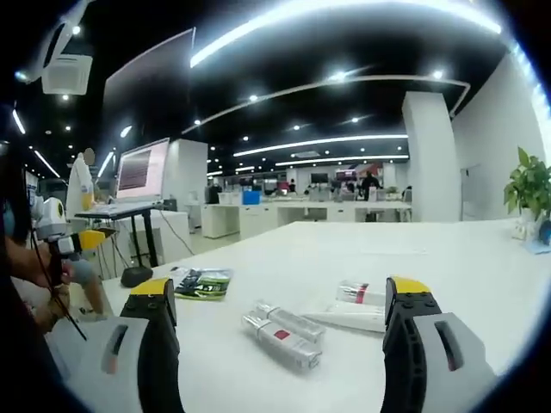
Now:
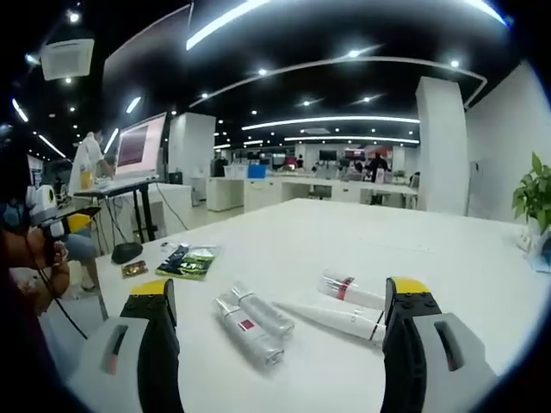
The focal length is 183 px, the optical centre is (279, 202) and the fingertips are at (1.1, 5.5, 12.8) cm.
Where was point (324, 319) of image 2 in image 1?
[348, 322]
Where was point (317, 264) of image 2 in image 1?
[328, 277]
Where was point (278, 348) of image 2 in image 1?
[316, 350]
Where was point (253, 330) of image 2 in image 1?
[290, 339]
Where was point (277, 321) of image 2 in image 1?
[309, 328]
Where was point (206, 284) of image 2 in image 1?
[227, 304]
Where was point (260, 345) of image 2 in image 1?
[299, 351]
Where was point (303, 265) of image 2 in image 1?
[317, 280]
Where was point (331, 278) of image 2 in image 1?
[349, 286]
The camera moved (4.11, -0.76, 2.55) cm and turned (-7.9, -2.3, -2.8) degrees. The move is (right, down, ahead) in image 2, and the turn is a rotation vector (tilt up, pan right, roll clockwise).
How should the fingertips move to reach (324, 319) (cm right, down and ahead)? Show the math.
In image 1: (348, 322)
Lens distortion: too large to triangulate
Depth by eye ≈ 19.8 cm
Right of the camera ≈ 5.9 cm
Down from the camera ≈ 15.4 cm
From the fingertips = (right, down, depth) − fingertips = (5.9, 15.4, 19.8) − (1.1, 5.5, 12.8) = (4.8, 9.9, 7.0) cm
Is that point where the fingertips would close? no
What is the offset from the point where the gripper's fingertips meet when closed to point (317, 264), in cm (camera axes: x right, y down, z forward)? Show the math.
In image 1: (328, 277)
Lens distortion: too large to triangulate
Depth by eye ≈ 37.3 cm
Right of the camera ≈ 8.2 cm
Down from the camera ≈ 13.5 cm
From the fingertips = (right, down, depth) − fingertips = (8.2, 13.5, 37.3) − (1.1, 5.5, 12.8) = (7.1, 8.0, 24.5) cm
Is that point where the fingertips would close? no
